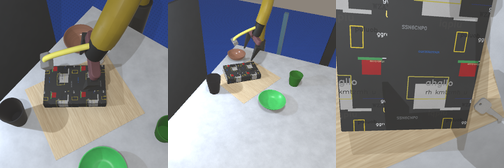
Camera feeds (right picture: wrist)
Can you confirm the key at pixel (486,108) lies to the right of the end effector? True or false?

True.

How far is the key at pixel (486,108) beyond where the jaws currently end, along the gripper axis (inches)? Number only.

5.8

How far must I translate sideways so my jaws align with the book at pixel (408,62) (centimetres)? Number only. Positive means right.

-1.2

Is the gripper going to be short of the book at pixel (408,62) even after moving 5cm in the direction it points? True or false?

True.

